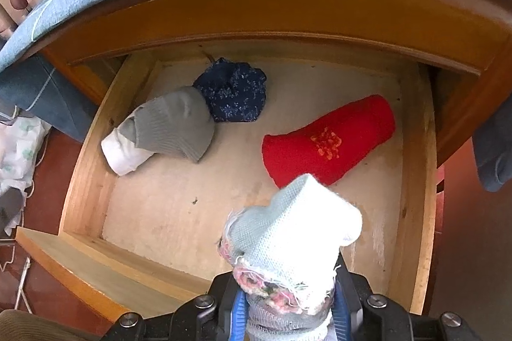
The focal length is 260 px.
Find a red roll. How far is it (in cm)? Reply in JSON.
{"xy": [328, 145], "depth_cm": 20.8}
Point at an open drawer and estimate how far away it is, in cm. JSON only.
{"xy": [83, 164], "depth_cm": 22.4}
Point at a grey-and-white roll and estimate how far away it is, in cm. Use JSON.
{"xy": [162, 133], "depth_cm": 22.0}
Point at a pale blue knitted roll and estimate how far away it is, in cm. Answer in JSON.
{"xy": [294, 238], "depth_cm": 8.0}
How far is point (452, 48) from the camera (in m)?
0.110
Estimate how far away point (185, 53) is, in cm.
30.1
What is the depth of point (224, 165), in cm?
26.9
